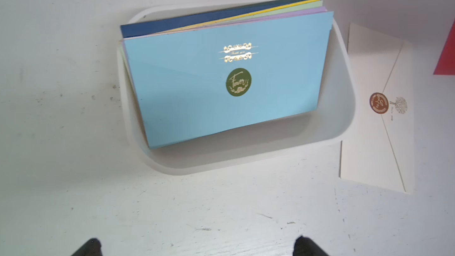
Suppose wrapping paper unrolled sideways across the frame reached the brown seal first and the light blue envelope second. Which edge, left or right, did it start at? Right.
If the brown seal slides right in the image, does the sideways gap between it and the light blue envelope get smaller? No.
